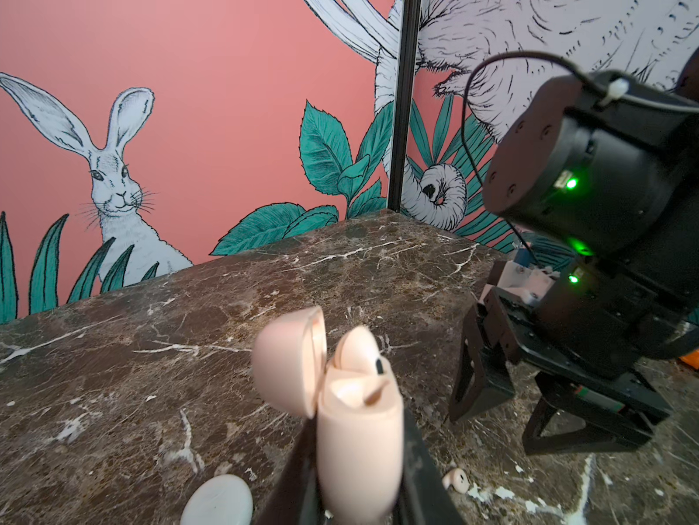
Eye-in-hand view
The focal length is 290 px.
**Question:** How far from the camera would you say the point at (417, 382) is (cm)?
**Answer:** about 34.5 centimetres

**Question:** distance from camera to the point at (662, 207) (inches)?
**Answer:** about 4.8 inches

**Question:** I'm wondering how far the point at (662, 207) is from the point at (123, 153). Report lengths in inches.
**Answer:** about 24.4 inches

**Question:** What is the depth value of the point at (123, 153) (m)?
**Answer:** about 0.472 metres

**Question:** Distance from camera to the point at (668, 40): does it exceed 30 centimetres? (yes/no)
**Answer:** yes

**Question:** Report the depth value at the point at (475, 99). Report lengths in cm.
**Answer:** about 66.7 centimetres

